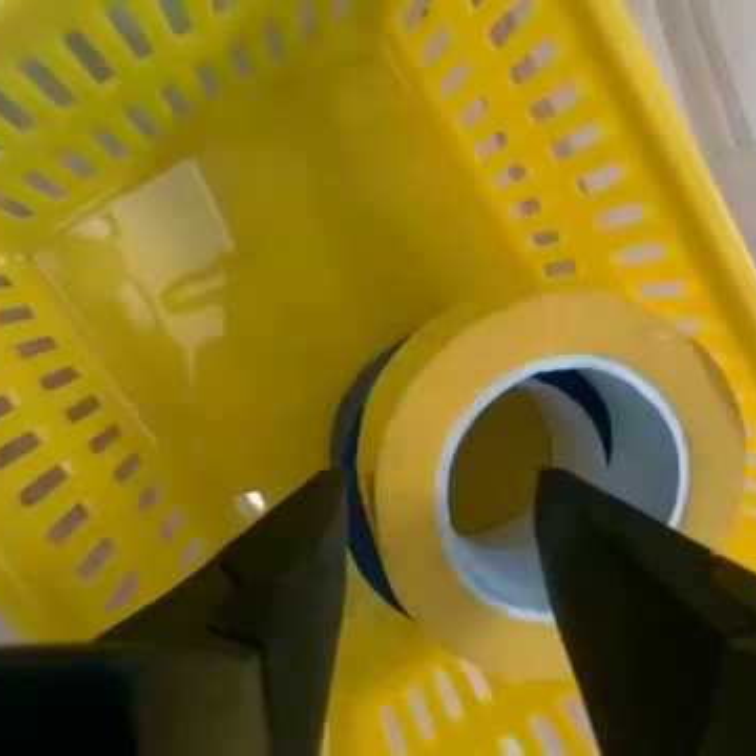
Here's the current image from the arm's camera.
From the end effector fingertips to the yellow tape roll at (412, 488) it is 1.2 centimeters.
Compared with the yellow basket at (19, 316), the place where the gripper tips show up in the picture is lower.
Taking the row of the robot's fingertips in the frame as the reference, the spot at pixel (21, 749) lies below it.
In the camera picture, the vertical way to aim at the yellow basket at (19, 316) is up.
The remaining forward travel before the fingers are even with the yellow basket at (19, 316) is 2.5 centimeters.
